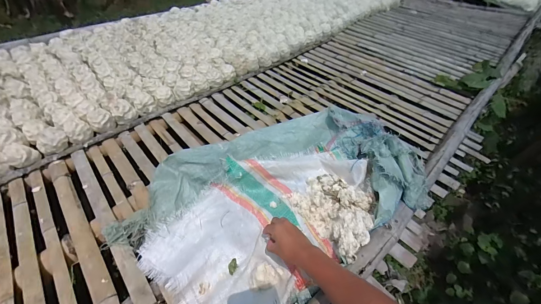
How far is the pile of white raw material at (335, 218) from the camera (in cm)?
70.7
